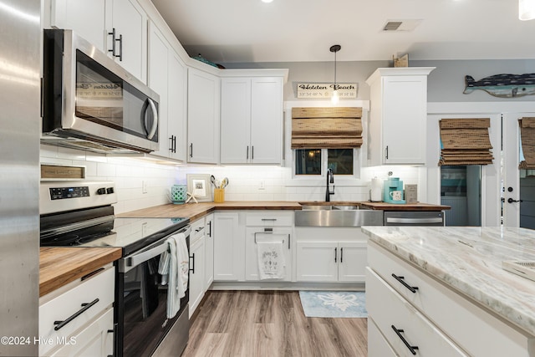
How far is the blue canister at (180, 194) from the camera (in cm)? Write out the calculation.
Endpoints: (179, 184), (179, 204)
Actual size ≈ 22.4 cm
Size in pixels = 204 - 184 = 20 px
Focal length ≈ 250 px
Depth = focal length * actual size / size in pixels = 250 * 22.4 / 20 = 280.0 cm
